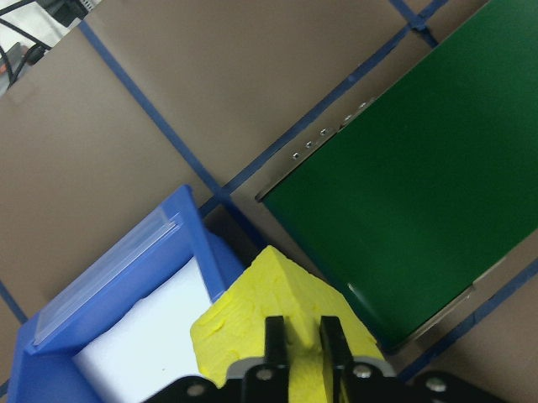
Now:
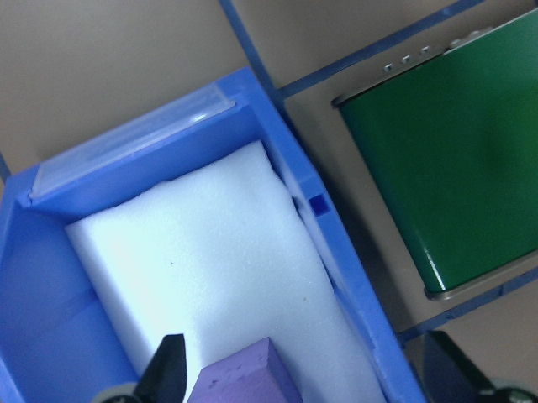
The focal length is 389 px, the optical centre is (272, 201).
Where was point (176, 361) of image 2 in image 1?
on the gripper
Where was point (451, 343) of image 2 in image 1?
on the gripper
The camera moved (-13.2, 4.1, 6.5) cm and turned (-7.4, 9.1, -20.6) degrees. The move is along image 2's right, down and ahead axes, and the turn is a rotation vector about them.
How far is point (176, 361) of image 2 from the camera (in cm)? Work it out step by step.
In image 1: it moves with the camera, so can't triangulate
Depth by eye ≈ 12.9 cm
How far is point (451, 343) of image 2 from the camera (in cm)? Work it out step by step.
In image 1: it moves with the camera, so can't triangulate
Depth by eye ≈ 12.8 cm
